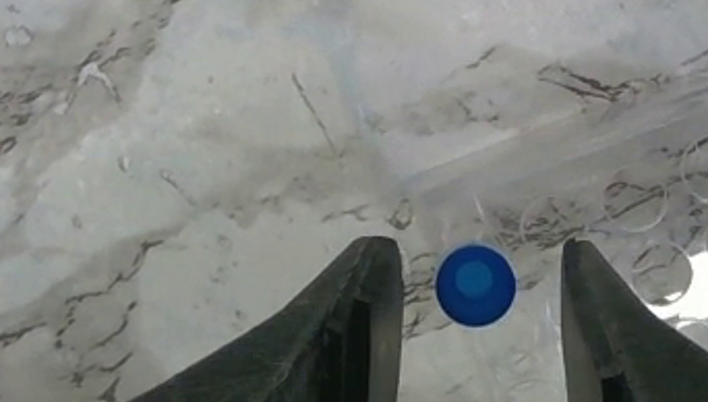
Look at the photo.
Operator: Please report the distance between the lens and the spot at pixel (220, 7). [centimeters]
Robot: About 22.6cm.
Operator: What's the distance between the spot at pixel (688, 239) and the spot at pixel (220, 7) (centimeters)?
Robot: About 13.2cm.
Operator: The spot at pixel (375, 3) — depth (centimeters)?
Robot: About 22.3cm.
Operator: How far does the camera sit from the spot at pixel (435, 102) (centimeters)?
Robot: About 22.5cm.
